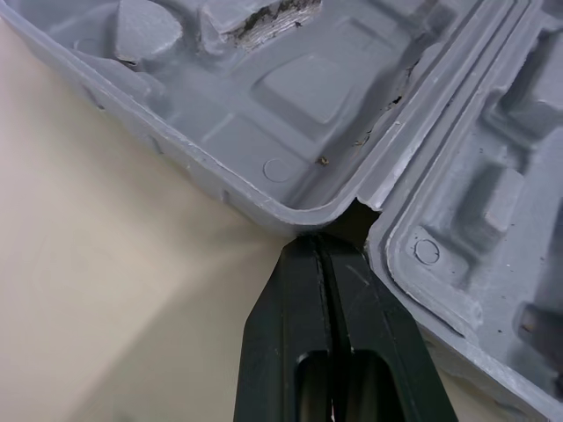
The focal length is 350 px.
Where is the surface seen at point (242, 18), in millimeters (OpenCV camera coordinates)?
(-14, -68, 120)

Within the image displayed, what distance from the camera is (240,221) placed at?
10.5 centimetres

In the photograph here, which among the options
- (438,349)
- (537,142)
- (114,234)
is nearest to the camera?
(438,349)

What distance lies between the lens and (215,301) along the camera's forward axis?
0.097 meters

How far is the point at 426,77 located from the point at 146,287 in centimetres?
10.4

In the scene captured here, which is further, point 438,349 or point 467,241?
point 467,241

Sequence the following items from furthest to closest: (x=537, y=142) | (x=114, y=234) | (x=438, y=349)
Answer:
(x=537, y=142) → (x=114, y=234) → (x=438, y=349)

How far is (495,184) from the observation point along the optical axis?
0.111 metres

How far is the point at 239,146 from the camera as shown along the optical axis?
109 millimetres

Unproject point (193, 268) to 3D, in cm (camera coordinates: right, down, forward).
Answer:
(-2.6, 1.7, 10.0)

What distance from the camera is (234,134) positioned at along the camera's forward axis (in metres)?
0.110

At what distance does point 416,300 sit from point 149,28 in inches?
4.40

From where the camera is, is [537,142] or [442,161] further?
[537,142]

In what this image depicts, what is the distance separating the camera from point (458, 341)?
7.5 cm

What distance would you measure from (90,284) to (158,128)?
4.9 centimetres

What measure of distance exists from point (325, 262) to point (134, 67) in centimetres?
8.4

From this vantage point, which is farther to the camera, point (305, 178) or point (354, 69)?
point (354, 69)

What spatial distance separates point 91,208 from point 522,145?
15.1cm

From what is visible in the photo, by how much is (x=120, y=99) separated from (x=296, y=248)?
0.184 feet

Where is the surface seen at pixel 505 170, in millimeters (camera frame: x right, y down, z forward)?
(74, -13, 114)

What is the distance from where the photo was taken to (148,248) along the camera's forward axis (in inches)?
3.97

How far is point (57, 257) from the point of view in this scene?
0.097m

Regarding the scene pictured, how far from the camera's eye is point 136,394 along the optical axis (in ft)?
0.284
